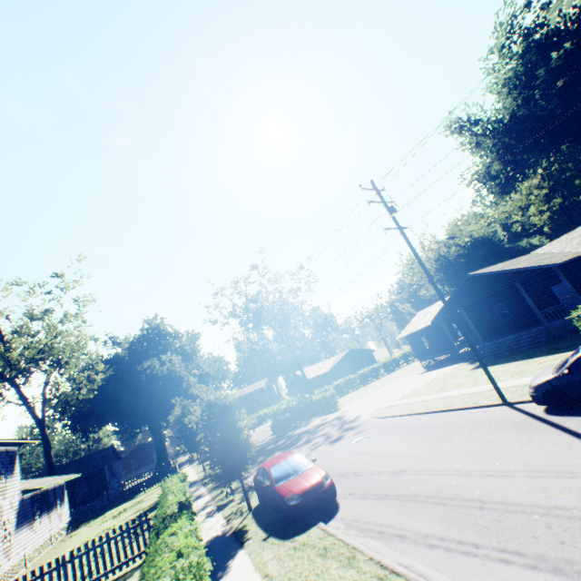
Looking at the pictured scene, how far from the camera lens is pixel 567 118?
32.0 meters

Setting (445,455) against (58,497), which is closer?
(445,455)

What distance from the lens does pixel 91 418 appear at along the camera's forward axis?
4234cm

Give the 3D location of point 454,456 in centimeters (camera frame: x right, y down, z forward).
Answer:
(525, 531, 931)

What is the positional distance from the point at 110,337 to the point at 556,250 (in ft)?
213

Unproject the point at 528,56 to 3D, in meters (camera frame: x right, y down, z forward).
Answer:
(27.33, -26.81, 33.31)

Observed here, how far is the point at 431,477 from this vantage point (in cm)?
856

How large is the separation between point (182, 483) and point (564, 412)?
16.1 metres

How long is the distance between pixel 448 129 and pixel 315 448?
53.2 meters

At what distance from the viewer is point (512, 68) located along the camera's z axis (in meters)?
34.3

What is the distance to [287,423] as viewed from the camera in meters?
33.5

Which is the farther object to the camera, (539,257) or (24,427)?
(24,427)

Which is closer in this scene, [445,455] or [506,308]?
[445,455]

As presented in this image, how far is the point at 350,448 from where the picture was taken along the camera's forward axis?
1522cm

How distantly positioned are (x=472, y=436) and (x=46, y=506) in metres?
33.3

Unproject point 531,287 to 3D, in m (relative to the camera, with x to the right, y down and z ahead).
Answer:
(20.68, -0.27, 24.92)

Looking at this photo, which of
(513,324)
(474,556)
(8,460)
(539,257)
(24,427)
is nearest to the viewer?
(474,556)

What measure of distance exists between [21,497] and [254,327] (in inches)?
1088

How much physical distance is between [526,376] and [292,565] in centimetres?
1363

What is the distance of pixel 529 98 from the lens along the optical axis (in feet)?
117

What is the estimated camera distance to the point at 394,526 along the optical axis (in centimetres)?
707

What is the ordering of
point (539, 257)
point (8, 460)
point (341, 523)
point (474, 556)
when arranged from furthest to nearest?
point (539, 257)
point (8, 460)
point (341, 523)
point (474, 556)

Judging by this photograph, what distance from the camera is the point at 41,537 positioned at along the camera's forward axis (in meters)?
22.5
